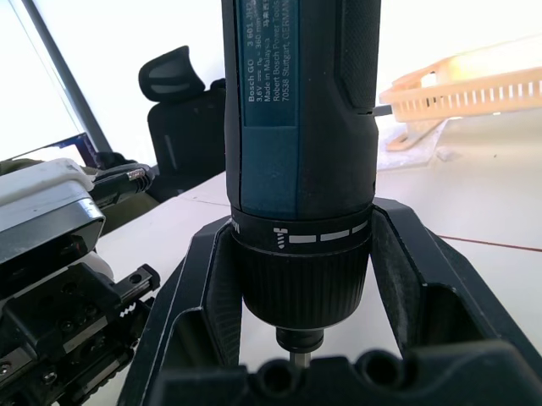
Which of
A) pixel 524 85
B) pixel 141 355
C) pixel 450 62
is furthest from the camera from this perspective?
pixel 450 62

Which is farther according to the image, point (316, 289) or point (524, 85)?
point (524, 85)

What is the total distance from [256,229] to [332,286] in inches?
0.91

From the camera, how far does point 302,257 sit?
0.076 meters

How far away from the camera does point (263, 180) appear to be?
73 mm

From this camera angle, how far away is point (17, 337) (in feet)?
0.364

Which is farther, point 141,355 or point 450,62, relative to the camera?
point 450,62

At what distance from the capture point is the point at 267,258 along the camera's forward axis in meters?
0.078

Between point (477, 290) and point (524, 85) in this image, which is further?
point (524, 85)

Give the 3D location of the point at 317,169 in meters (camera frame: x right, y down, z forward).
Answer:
(0.010, -0.007, 0.070)

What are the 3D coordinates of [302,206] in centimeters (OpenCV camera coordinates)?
(0.7, 0.1, 7.2)

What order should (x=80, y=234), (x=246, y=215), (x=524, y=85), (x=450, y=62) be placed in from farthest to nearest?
(x=450, y=62) → (x=524, y=85) → (x=80, y=234) → (x=246, y=215)

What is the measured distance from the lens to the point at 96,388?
137mm

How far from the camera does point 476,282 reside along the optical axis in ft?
0.201

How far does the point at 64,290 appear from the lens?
119 mm

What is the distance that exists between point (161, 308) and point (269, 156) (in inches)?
1.47

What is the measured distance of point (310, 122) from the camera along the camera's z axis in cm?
6.8

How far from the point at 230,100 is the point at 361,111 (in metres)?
0.029

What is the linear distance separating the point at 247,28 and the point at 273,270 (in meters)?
0.053

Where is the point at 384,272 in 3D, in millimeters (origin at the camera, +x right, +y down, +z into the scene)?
(28, 18, 81)

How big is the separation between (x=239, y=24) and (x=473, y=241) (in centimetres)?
23.7

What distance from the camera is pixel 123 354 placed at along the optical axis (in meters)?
0.142
